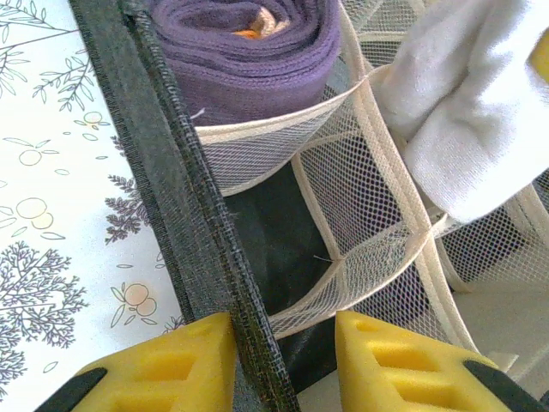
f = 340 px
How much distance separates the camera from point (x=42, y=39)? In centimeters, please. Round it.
17 centimeters
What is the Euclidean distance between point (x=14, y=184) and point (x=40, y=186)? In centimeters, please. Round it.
1 centimeter
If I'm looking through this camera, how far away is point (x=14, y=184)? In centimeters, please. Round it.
15 centimeters
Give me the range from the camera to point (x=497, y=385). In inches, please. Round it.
2 inches
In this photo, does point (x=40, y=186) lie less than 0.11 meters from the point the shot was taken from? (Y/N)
N
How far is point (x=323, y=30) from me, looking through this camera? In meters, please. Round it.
0.12 meters
